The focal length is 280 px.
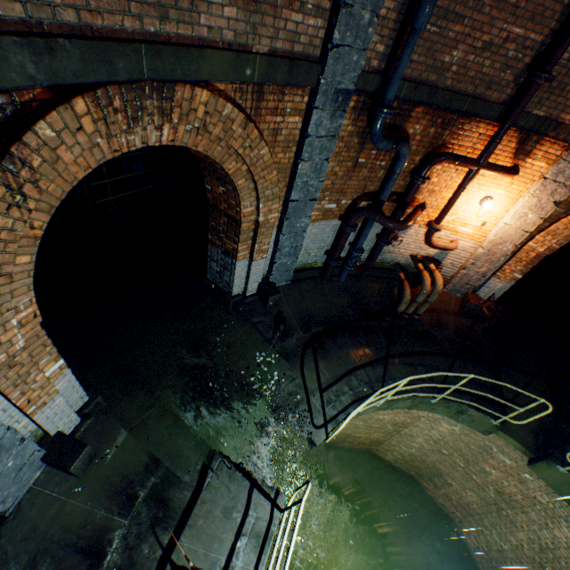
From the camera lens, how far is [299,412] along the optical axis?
5609 mm

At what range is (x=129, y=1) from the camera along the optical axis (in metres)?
2.31

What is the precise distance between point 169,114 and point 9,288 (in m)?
2.23

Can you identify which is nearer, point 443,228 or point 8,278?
point 8,278

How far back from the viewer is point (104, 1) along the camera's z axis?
2.19 m

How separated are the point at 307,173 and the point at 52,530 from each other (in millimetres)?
6237

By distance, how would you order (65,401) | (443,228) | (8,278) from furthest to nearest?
(443,228)
(65,401)
(8,278)

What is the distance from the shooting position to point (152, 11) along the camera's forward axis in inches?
97.1

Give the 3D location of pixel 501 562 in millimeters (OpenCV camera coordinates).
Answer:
(6046, 7734, 7945)

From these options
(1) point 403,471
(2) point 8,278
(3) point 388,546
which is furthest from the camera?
(3) point 388,546

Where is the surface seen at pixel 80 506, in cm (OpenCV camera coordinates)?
(-276, 299, 385)

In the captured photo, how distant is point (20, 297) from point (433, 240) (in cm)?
769

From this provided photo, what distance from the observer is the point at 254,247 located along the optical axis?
227 inches

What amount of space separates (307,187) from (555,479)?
8.17 meters

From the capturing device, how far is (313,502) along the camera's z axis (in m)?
13.6

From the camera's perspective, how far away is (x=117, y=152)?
9.59 ft

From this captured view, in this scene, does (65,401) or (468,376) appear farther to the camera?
(468,376)

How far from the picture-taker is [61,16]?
204 centimetres

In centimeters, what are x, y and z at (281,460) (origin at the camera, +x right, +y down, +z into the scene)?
(-6, 329, 533)

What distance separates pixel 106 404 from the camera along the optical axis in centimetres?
492

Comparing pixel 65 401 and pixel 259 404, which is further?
pixel 259 404

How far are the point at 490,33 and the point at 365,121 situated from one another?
2.20 meters

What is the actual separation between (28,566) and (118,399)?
2.13m
